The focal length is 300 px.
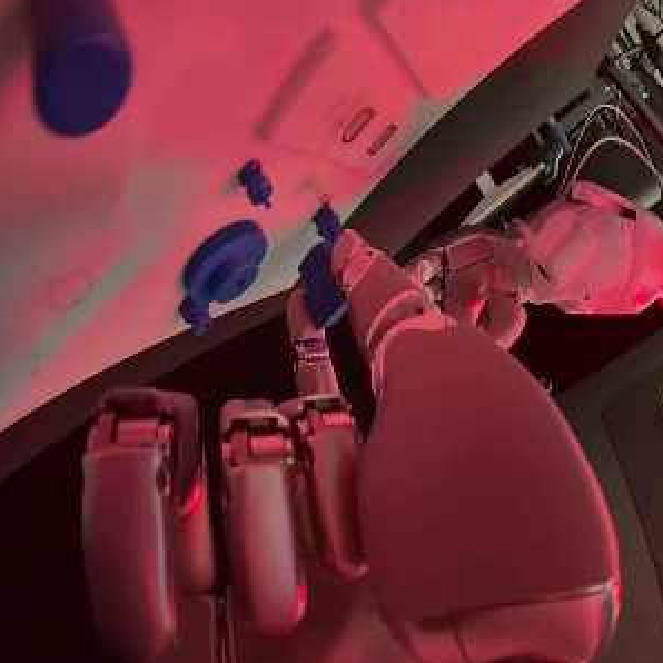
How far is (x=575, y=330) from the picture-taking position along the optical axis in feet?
7.049

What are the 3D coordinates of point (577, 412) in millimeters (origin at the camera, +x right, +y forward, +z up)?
(2048, 1908, -508)

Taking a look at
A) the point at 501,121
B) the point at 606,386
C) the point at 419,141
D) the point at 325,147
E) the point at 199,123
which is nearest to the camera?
the point at 199,123

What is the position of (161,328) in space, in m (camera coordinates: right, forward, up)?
(-0.129, 0.209, 0.004)

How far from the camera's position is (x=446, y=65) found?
0.521 feet

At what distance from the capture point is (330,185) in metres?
0.225

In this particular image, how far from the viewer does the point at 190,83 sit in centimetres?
8.7

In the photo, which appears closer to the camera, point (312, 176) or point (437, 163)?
point (312, 176)

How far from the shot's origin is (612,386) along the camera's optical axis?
1.797m

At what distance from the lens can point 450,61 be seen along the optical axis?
0.156 m

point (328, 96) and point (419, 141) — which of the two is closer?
point (328, 96)

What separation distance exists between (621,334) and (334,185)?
3.130 m

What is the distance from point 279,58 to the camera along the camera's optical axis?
103mm

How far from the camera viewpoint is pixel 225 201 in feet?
0.518

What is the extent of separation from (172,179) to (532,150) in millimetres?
1516

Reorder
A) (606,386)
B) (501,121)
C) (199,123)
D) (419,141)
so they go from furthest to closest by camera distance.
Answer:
(606,386) → (501,121) → (419,141) → (199,123)

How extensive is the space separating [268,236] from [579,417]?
8.862 ft

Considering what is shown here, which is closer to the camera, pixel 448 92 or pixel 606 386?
pixel 448 92

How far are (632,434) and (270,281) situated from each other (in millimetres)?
2470

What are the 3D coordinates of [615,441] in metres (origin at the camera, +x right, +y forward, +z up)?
(1.988, 1.422, -0.583)

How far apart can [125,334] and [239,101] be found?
14.1 centimetres

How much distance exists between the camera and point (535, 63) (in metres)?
0.221

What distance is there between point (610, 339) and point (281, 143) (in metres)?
3.179
